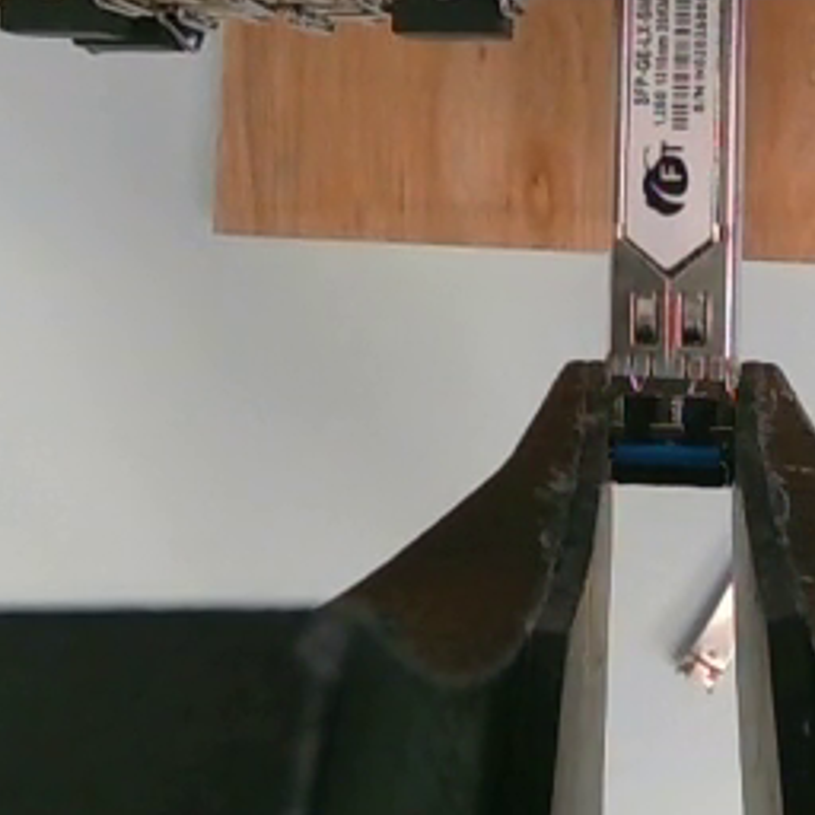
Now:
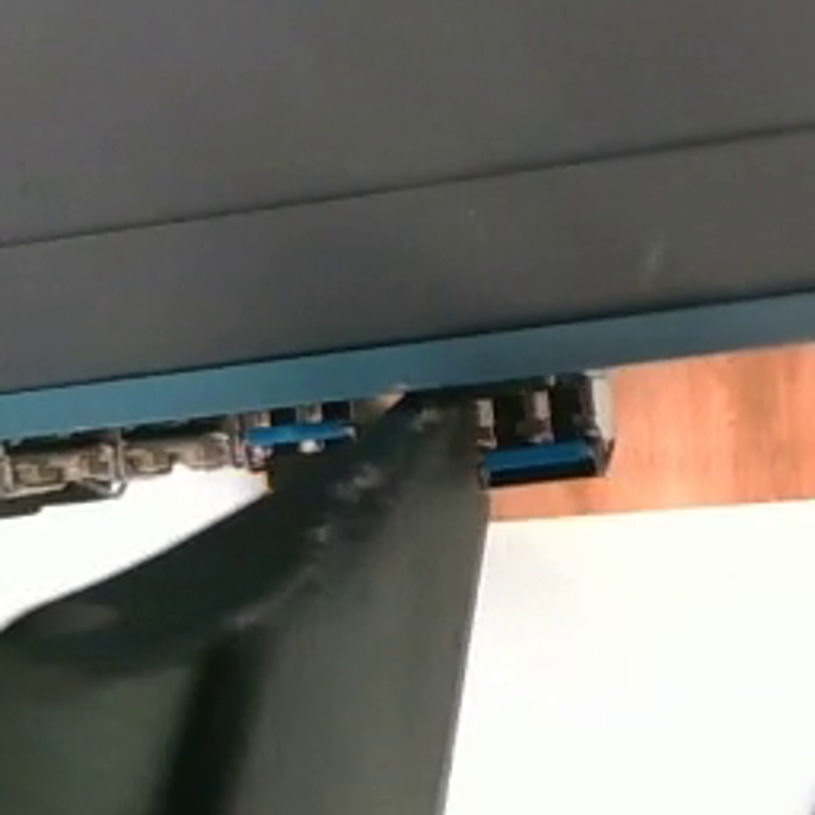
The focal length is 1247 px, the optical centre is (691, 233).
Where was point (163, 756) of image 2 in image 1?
on the gripper
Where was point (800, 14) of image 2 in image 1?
out of view
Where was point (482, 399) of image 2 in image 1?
on the gripper
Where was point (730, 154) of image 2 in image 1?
out of view
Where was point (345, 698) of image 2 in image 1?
on the gripper
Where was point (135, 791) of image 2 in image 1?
on the gripper
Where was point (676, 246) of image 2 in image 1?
out of view
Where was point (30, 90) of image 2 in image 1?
out of view
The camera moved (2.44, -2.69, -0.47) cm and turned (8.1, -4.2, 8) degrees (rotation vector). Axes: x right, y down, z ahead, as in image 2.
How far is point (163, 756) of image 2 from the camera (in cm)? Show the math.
Same point in image 1: it moves with the camera, so can't triangulate
Depth ~ 5.4 cm
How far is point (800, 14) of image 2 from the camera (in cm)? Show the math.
Same point in image 1: out of view, so can't triangulate
Depth ~ 12.5 cm
